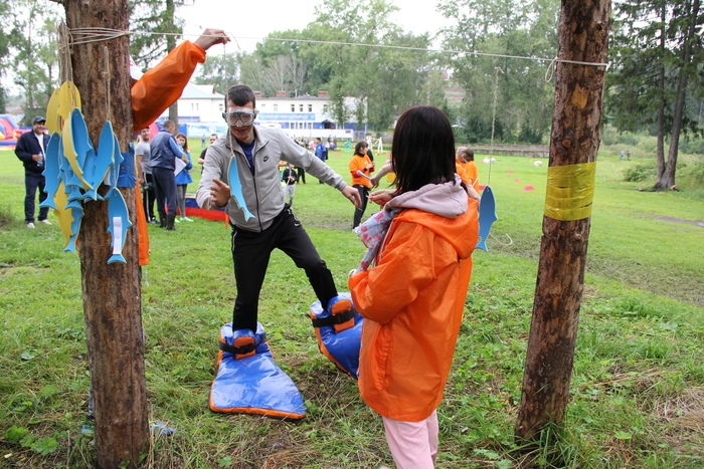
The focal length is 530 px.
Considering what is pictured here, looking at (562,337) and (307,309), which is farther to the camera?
(307,309)

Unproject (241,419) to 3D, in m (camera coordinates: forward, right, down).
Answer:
(3.18, -0.66, 1.10)

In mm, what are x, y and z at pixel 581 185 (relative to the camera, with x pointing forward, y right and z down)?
(2590, 1114, -239)

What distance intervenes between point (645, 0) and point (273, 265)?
2319 centimetres

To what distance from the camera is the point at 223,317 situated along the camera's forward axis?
4.88m

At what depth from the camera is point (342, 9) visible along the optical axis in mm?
63469

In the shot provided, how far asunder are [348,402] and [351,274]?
4.45 feet

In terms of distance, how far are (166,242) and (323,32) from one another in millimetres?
61255

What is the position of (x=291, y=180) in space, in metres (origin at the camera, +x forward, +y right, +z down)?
(6.96, -0.79, -0.71)

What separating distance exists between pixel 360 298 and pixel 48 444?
1819 mm

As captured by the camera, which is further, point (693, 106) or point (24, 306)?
point (693, 106)

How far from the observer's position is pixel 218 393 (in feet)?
11.0

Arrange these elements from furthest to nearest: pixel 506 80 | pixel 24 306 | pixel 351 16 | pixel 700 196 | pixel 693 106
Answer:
pixel 351 16
pixel 506 80
pixel 693 106
pixel 700 196
pixel 24 306

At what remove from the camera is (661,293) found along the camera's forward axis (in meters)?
6.89

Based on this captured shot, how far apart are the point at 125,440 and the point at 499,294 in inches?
168

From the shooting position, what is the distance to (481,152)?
3984cm

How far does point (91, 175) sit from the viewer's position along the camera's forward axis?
7.41ft

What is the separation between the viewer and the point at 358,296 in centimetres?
218

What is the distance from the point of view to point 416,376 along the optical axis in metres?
2.21

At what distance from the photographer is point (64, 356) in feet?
12.1

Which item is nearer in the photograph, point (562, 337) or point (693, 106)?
point (562, 337)

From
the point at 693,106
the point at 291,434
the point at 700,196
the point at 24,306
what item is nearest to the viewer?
the point at 291,434

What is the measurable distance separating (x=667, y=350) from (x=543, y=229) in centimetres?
197
